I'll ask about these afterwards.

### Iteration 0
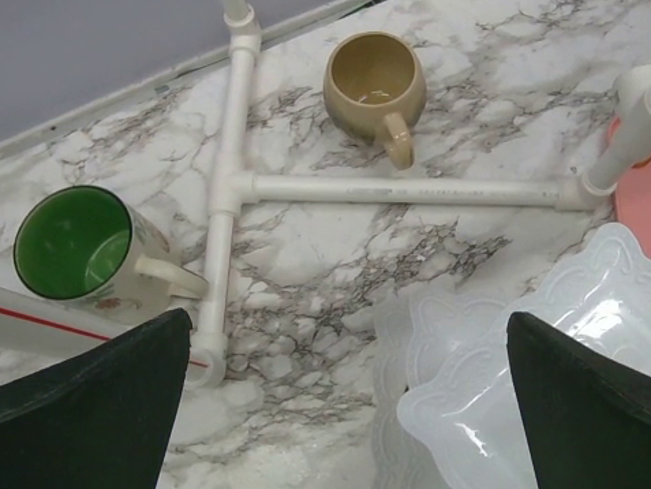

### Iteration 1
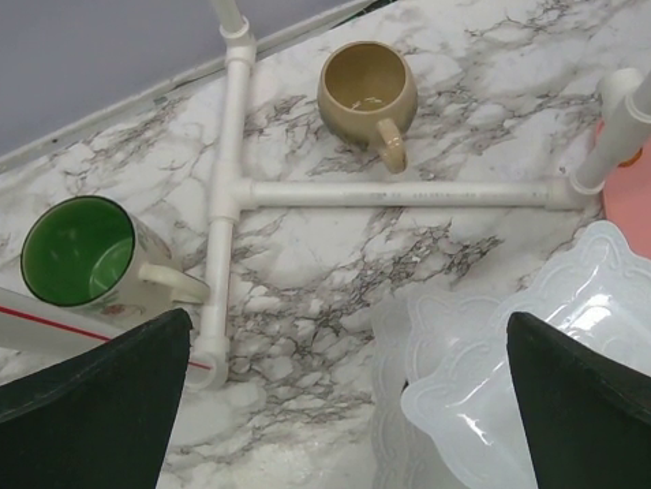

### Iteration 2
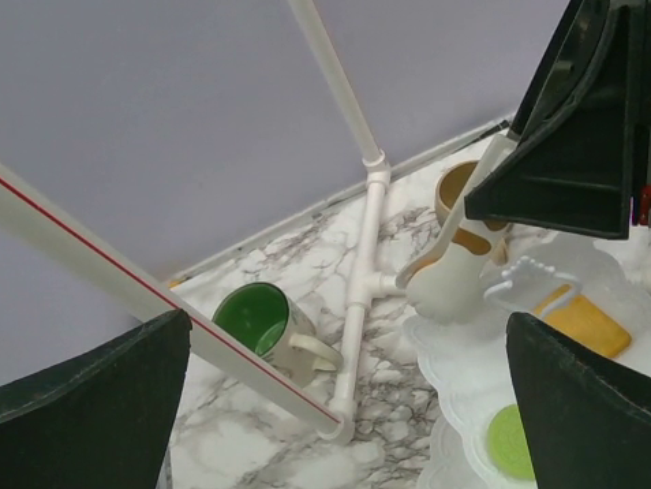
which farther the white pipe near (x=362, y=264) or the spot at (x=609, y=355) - The white pipe near (x=362, y=264)
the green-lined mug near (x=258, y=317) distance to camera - 0.665 m
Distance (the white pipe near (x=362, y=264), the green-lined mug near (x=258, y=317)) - 0.150 m
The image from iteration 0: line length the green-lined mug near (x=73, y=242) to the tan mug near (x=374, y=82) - 0.327 m
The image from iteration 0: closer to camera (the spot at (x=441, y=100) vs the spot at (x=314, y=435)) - The spot at (x=314, y=435)
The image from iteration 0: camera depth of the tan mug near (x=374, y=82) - 0.549 m
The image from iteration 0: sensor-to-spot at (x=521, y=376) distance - 0.131 m
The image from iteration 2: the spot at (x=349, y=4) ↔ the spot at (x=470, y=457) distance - 0.498 m
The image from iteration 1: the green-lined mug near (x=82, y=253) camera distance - 0.526 m
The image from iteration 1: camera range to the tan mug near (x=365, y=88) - 0.565 m
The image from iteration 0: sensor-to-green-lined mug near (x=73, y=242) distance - 0.507 m
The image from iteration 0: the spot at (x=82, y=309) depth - 0.469 m
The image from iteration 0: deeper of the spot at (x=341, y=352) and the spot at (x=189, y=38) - The spot at (x=189, y=38)
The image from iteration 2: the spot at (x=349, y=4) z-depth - 0.606 m
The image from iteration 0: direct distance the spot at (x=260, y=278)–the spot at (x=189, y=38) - 0.291 m
